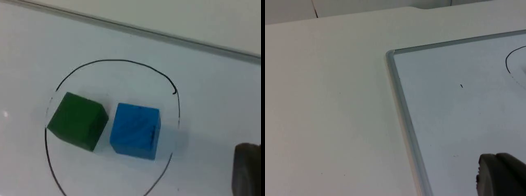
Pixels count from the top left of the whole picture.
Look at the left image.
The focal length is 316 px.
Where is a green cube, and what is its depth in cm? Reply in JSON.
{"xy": [78, 121], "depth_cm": 36.8}
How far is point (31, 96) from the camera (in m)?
0.45
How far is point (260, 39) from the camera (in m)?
0.46
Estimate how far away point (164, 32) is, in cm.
47.9
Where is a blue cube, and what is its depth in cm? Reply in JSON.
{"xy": [135, 130], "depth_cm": 35.4}
